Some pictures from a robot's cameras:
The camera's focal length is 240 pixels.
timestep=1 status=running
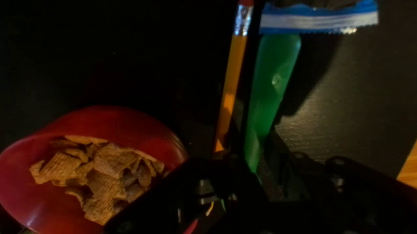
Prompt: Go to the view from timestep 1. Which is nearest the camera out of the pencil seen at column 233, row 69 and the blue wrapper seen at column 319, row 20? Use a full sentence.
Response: Comparing the pencil seen at column 233, row 69 with the blue wrapper seen at column 319, row 20, the nearer to the camera is the blue wrapper.

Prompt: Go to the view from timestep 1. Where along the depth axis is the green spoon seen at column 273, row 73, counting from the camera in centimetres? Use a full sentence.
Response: Looking through the camera, the green spoon seen at column 273, row 73 is about 12.7 cm away.

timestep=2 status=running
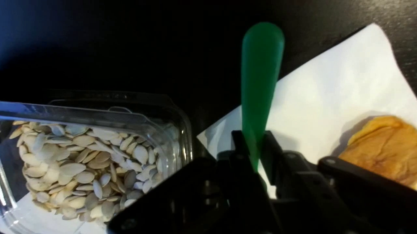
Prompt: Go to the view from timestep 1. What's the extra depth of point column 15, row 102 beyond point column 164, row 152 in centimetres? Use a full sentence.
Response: Along the optical axis, point column 15, row 102 is offset behind point column 164, row 152 by 3.0 cm.

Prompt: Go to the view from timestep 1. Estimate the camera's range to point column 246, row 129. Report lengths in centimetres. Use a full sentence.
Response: Point column 246, row 129 lies at roughly 15.6 cm from the camera.

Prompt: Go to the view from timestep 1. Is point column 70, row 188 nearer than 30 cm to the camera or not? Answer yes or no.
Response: Yes.

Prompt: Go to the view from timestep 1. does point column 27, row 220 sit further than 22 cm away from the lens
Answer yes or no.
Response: No.

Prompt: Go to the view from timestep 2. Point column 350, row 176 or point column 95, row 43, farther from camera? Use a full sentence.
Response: Given point column 350, row 176 and point column 95, row 43, the farther one from the lens is point column 95, row 43.

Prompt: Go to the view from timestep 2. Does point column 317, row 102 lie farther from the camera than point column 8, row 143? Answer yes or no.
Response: No.

